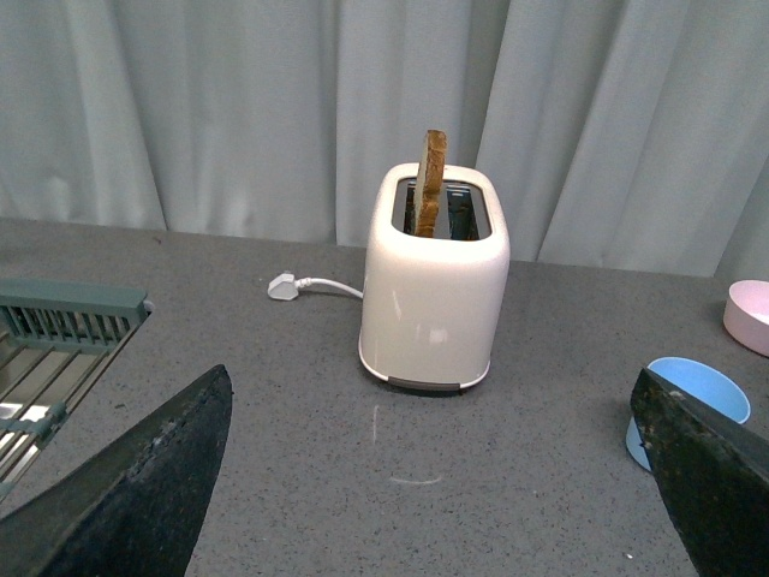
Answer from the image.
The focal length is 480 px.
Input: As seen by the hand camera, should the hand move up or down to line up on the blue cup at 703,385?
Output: down
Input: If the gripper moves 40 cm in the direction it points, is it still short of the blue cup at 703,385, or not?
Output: no
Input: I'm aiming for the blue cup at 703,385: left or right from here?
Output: right
